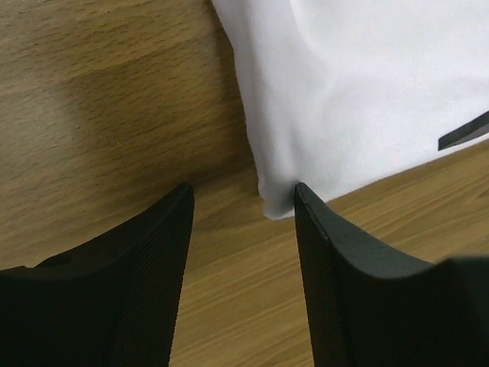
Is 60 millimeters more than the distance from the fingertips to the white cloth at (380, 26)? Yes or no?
No
